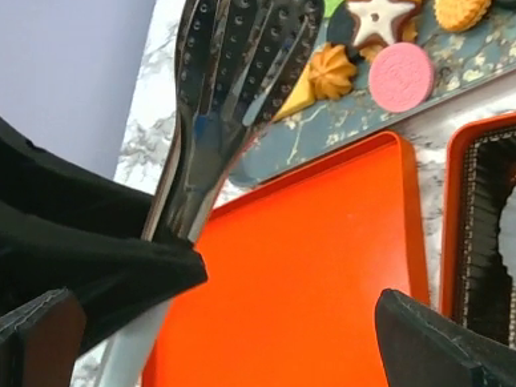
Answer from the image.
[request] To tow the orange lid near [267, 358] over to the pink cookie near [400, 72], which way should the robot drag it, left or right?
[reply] right
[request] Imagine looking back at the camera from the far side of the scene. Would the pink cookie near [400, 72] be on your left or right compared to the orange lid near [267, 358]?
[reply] left
